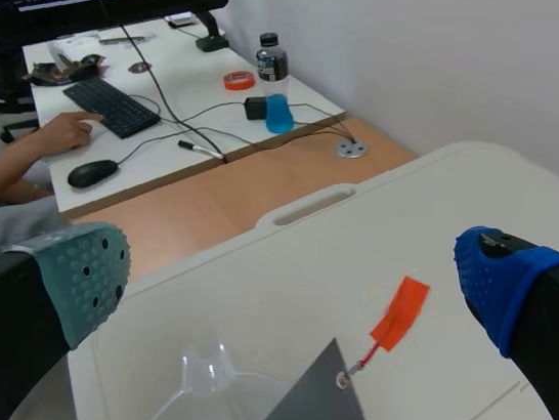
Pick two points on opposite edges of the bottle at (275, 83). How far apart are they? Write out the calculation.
Physical size: about 22.1 cm
Edge pixels: (268, 33), (282, 132)
Size in the image = sqrt((282 - 268)^2 + (132 - 33)^2) = 100 px
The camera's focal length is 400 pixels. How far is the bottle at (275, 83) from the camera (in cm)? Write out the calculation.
Distance from the camera = focal length * physical size / size in the image = 400 * 22.1 / 100 = 88.4 cm
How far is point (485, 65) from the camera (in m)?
0.644
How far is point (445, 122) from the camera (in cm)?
77.2
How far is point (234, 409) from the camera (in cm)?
29.9
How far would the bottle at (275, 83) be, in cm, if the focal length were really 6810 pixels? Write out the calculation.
Distance from the camera = focal length * physical size / size in the image = 6810 * 22.1 / 100 = 1505.0 cm
